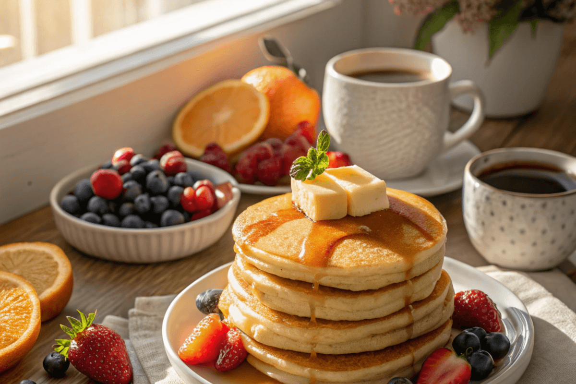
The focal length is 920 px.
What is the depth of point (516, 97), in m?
0.848
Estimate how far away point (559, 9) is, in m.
0.784
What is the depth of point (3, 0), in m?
0.824
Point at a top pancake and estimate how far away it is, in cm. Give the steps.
Location: (342, 236)
Edges: (234, 236), (444, 236)
Size in pixels = 444 - 234 = 210 px
Physical size ≈ 11.7 cm
Depth = focal length · physical size / size in pixels = 920 · 11.7 / 210 = 51.3 cm
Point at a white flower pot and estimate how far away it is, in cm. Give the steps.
Location: (506, 66)
Edges: (434, 52), (553, 71)
Size in pixels = √((553 - 434)² + (71 - 52)²) = 121 px
Physical size ≈ 10.8 cm
Depth = focal length · physical size / size in pixels = 920 · 10.8 / 121 = 82.1 cm
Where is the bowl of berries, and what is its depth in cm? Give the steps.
Location: (145, 208)
Edges: (54, 213), (238, 201)
Size in pixels = √((238 - 54)² + (213 - 201)²) = 184 px
Physical size ≈ 12.8 cm
Depth = focal length · physical size / size in pixels = 920 · 12.8 / 184 = 64.0 cm
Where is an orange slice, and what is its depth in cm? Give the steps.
Location: (222, 118)
Edges: (173, 137), (268, 101)
Size in pixels = √((268 - 173)² + (137 - 101)²) = 102 px
Physical size ≈ 8.3 cm
Depth = focal length · physical size / size in pixels = 920 · 8.3 / 102 = 74.9 cm
